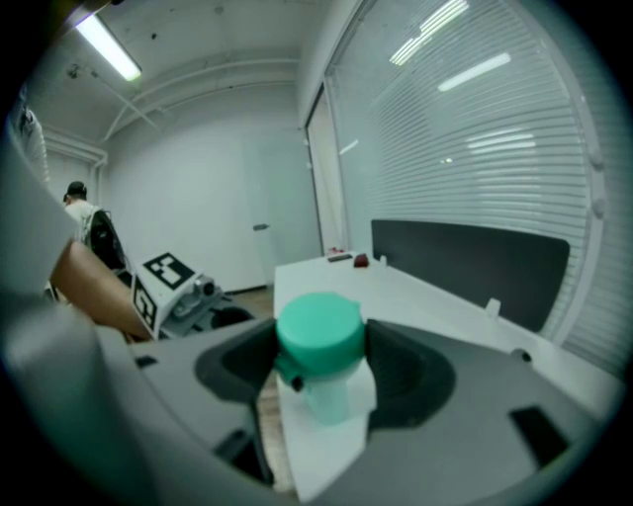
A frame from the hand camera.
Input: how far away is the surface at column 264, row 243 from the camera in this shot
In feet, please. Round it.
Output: 7
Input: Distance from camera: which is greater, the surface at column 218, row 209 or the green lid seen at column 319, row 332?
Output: surface at column 218, row 209
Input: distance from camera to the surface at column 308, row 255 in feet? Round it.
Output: 7
